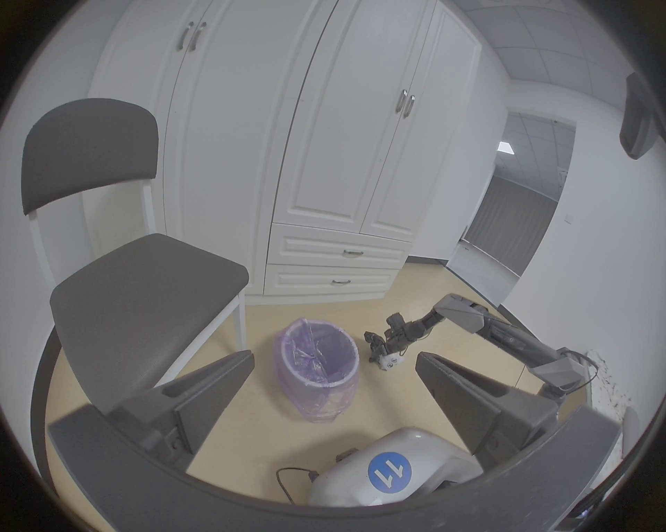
**Question:** Distance from camera to pixel (329, 294): does it exceed 200 cm?
**Answer:** nope

**Question:** Distance from camera to pixel (465, 292): does it exceed 86 cm?
**Answer:** yep

**Question:** Distance from camera to pixel (442, 334): does it exceed 200 cm?
**Answer:** nope

**Question:** Distance from camera to pixel (257, 387): does it exceed 100 cm?
**Answer:** nope

**Question:** Distance from camera to pixel (334, 295): does it exceed 200 cm?
**Answer:** nope

**Question:** Distance from camera to pixel (383, 142): does it exceed 20 cm?
**Answer:** yep

**Question:** What's the distance from my viewpoint to pixel (248, 116)? Answer in a sentence.
**Answer:** It's about 41.7 cm away.

